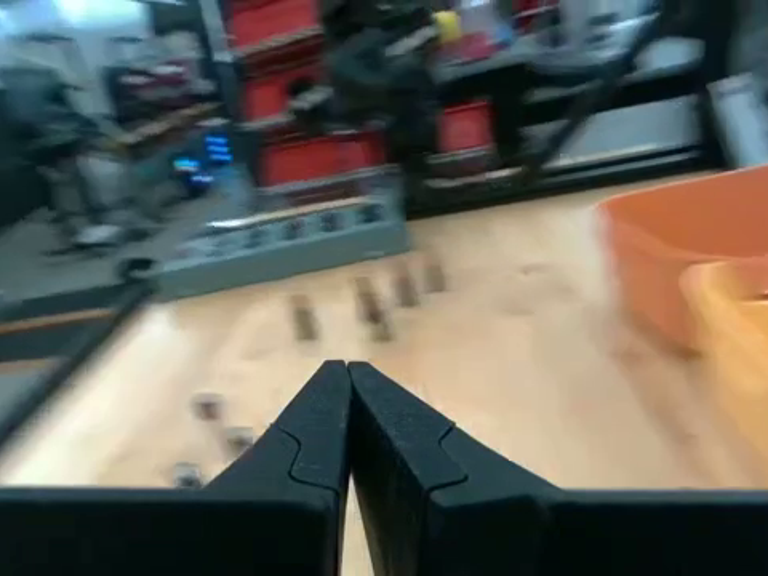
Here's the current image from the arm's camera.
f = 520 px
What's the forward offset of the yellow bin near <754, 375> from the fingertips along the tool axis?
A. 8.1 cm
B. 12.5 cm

B

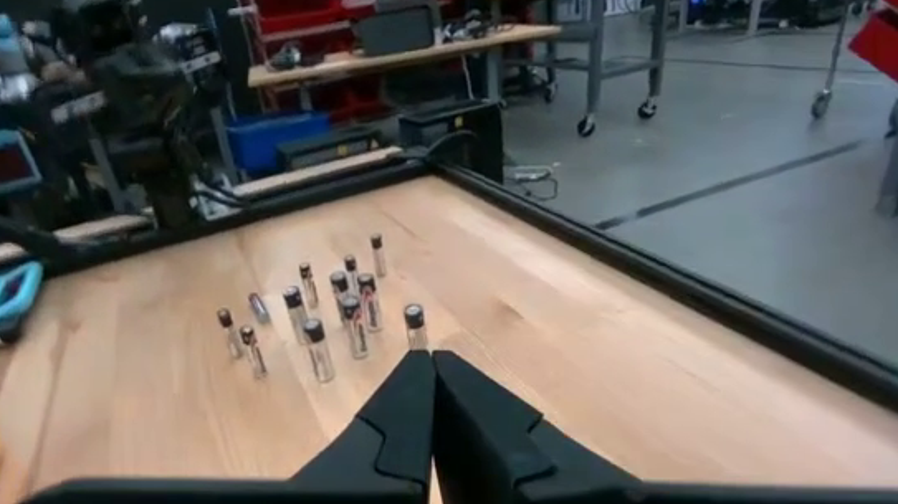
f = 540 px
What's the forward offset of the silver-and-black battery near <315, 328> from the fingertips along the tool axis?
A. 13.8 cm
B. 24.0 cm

B

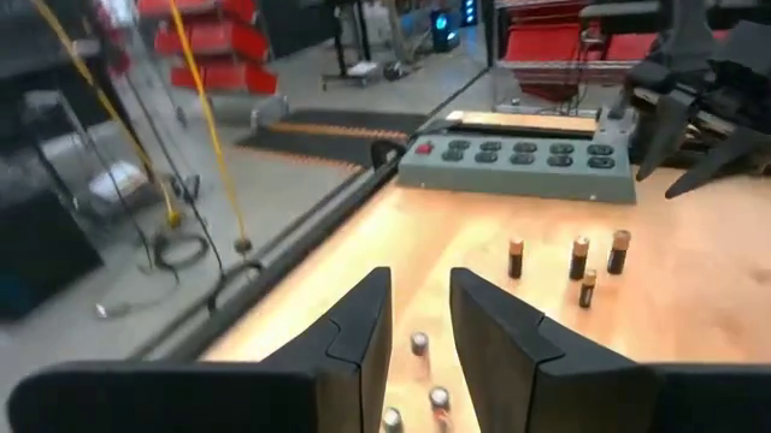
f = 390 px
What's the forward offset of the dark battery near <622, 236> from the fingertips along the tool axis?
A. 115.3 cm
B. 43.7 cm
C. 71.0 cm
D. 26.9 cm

D

